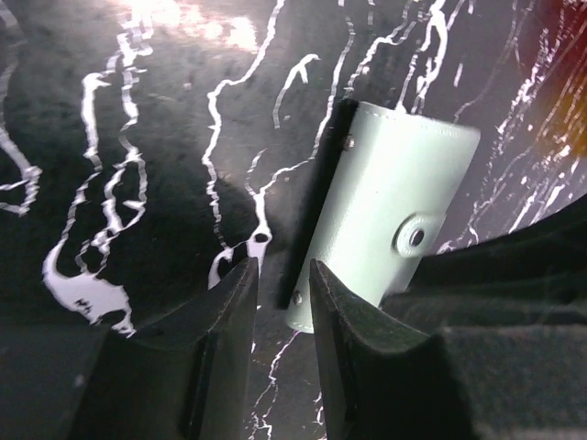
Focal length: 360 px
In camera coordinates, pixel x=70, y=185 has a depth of 0.10m.
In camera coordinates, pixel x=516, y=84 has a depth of 0.20m.
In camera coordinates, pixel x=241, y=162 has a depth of 0.13m.
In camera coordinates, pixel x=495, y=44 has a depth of 0.17m.
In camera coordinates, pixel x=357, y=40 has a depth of 0.13m.
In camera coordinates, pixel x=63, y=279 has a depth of 0.11m.
